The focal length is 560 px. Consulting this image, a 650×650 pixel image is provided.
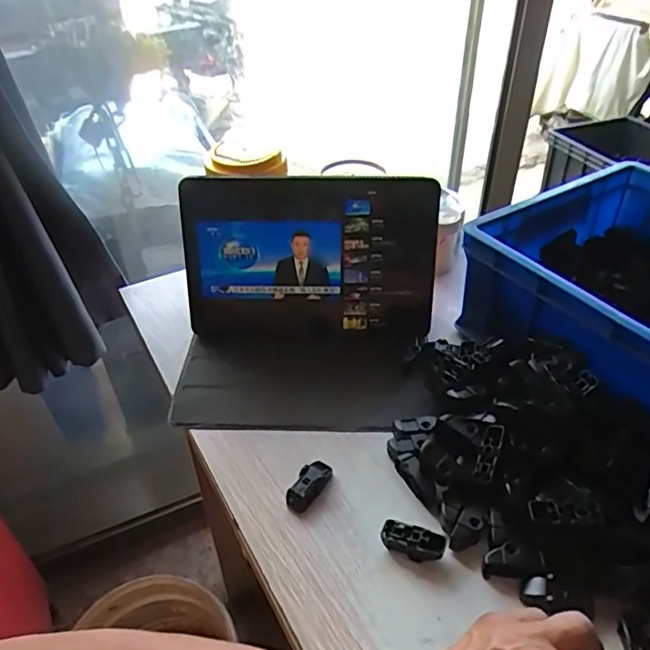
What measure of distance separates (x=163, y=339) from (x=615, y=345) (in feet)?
1.414

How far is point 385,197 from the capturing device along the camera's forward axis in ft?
1.796

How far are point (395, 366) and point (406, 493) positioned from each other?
152mm

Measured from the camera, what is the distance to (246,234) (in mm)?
558

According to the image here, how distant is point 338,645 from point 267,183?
1.279 ft

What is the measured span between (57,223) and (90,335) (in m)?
0.133

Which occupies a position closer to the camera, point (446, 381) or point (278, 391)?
point (446, 381)

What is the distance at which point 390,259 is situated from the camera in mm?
574

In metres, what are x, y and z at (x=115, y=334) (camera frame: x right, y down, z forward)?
(-0.318, 0.015, 0.848)

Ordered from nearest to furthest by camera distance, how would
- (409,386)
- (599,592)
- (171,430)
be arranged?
(599,592) → (409,386) → (171,430)

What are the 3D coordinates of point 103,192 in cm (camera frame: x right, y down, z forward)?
(-41.0, -24.6, 103.3)

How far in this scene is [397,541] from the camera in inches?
16.20

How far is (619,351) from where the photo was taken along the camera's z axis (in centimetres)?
43.5

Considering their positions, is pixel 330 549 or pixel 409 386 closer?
pixel 330 549

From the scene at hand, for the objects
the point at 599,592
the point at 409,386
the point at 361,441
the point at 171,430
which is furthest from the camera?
the point at 171,430

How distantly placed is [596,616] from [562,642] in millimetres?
76

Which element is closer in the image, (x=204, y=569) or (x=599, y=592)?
(x=599, y=592)

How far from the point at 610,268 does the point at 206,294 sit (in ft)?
1.444

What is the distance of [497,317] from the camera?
21.65 inches

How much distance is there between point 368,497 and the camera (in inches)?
17.97

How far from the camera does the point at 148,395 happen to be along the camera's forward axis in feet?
3.903

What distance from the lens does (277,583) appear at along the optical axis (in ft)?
1.311

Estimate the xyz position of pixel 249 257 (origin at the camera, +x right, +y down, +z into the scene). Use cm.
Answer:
(-7.7, -6.9, 57.0)
